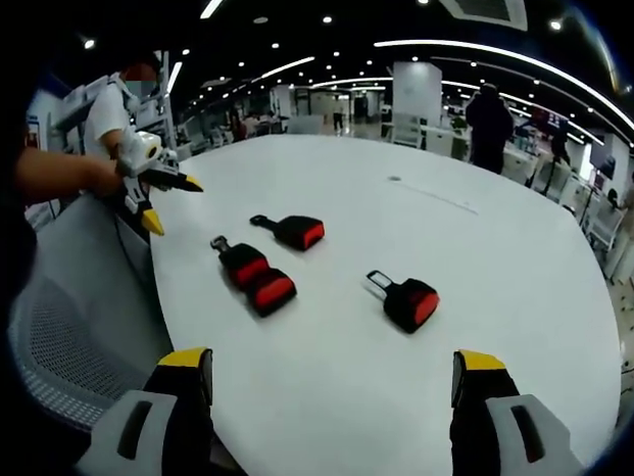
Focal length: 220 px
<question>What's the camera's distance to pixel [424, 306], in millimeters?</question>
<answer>Depth: 193 mm.</answer>
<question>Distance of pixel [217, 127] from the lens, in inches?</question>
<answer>Estimated at 180.1 in.</answer>
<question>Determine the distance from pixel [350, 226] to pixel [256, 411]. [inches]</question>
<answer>Close to 12.5 in.</answer>
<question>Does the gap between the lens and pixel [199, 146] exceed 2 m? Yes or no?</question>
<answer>yes</answer>
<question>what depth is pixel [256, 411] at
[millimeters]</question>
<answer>I'd say 140 mm.</answer>
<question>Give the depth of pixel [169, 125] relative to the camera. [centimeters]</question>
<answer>That's 204.5 cm.</answer>
